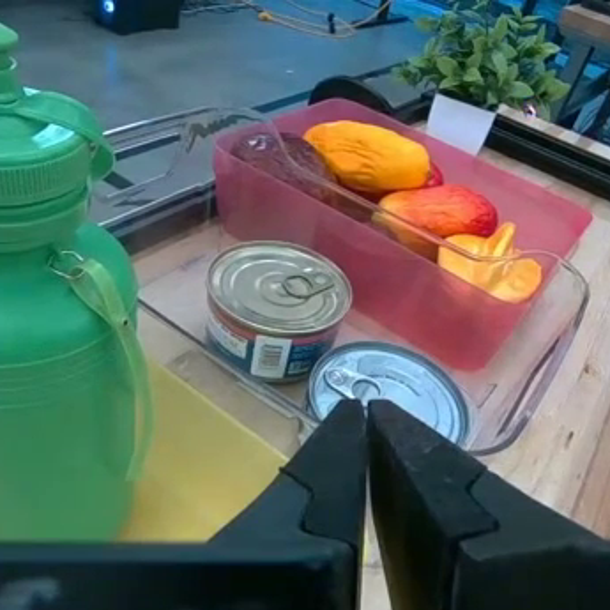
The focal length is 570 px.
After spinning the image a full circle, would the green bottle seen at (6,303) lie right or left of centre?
left
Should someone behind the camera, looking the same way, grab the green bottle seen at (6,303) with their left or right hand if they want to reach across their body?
right
